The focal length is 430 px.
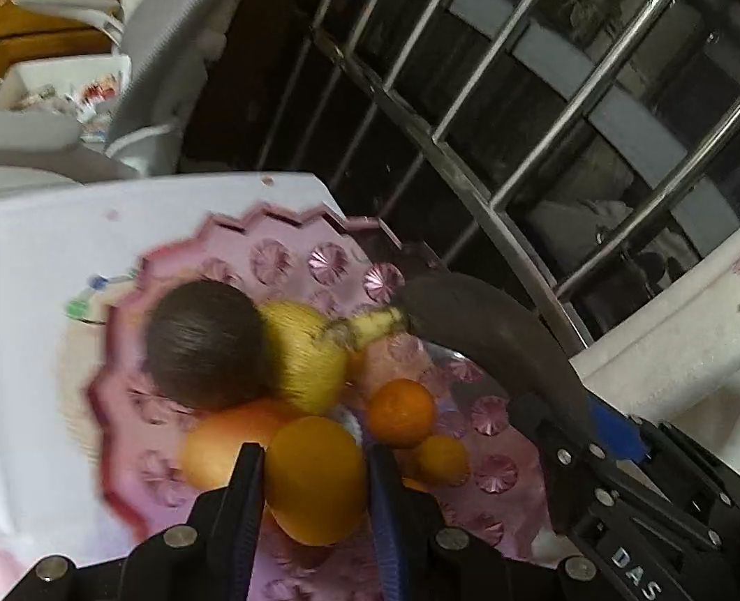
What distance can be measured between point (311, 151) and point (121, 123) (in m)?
0.336

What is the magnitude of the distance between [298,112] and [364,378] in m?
0.572

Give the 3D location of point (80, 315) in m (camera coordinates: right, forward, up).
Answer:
(-0.185, 0.232, -0.005)

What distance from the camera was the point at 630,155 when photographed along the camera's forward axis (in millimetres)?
332

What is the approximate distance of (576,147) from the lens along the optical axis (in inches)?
14.80

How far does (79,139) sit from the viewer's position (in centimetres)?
32.7

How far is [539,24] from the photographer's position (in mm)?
366

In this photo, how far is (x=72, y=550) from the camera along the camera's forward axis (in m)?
0.152

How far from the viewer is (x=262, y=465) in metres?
0.105

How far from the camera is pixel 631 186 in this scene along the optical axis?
0.340m

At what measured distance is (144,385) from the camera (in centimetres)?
18.3

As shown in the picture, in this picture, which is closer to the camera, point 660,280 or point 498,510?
point 498,510

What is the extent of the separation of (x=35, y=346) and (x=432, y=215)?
0.435m

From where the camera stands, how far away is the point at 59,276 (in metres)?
0.239

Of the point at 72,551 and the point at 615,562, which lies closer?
the point at 615,562

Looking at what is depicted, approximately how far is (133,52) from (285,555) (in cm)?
74.5

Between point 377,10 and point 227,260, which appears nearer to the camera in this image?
point 227,260

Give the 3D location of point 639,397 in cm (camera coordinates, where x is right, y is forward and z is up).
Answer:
(15.6, 20.6, -4.9)

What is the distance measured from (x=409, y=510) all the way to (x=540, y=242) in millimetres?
408

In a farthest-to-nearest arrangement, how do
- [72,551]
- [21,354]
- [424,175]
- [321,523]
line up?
1. [424,175]
2. [21,354]
3. [72,551]
4. [321,523]

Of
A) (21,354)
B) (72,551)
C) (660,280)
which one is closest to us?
(72,551)

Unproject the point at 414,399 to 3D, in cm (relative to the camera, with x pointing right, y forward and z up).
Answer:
(2.8, 26.0, -6.0)

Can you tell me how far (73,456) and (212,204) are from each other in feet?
0.774
